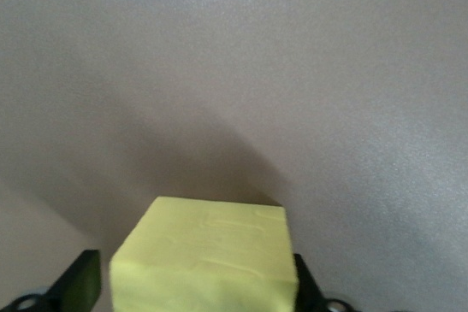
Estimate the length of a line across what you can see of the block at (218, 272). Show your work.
True size ≈ 6.3 cm
Edges: (110, 272), (295, 272)
Size in the image = 295 - 110 = 185 px
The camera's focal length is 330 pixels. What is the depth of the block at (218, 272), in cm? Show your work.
Depth = focal length * true size / size in the image = 330 * 6.3 / 185 = 11.2 cm
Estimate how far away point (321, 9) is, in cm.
14.1
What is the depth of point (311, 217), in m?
0.165
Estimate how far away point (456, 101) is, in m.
0.144
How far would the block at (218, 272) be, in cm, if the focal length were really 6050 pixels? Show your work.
Depth = focal length * true size / size in the image = 6050 * 6.3 / 185 = 206.0 cm
